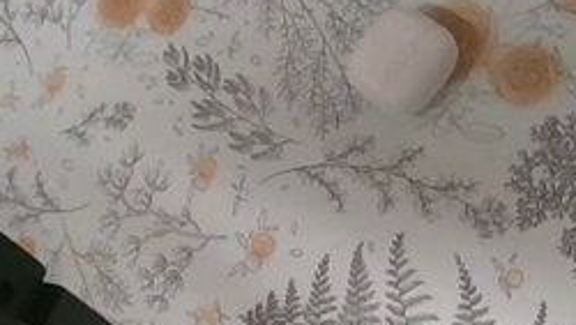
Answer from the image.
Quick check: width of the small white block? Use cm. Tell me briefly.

For the small white block, the width is 4.5 centimeters.

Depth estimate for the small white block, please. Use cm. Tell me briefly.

From the lens, the small white block is about 39.9 centimeters away.

